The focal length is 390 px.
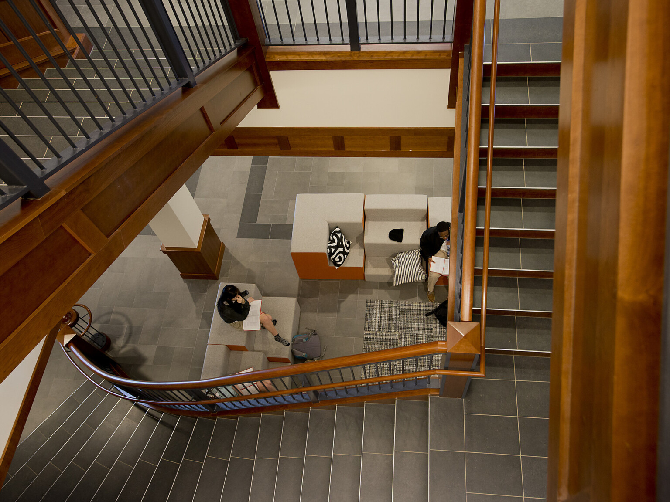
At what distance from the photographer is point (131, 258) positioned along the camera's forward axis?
6324 mm

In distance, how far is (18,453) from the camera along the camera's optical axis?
4.95 metres

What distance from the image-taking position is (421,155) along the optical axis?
4.93m

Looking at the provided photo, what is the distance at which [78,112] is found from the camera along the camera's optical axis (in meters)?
3.11

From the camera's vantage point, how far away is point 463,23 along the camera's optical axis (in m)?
3.39

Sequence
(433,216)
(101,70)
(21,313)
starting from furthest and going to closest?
1. (433,216)
2. (101,70)
3. (21,313)

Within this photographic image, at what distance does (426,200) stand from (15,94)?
4.49 metres

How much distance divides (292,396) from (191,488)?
4.74ft

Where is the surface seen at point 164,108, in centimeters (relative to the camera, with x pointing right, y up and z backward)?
(-112, 94, -257)

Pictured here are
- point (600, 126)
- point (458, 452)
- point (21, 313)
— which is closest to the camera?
point (600, 126)

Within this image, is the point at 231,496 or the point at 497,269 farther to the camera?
the point at 231,496

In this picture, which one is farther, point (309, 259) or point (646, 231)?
point (309, 259)

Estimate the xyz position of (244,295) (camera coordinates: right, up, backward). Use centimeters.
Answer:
(-118, -58, -506)

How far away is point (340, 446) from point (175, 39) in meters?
3.44

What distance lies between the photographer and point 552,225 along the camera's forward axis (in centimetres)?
305

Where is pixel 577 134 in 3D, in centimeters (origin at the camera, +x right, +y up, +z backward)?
(57, 28, -92)

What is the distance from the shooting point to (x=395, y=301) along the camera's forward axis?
544 cm

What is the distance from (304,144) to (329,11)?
58.6 inches

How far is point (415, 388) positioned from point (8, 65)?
10.5 ft

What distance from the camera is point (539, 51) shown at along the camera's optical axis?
344 cm

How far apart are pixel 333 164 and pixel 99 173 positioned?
508 cm

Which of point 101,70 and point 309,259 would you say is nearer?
point 101,70

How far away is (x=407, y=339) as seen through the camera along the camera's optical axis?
5.14m
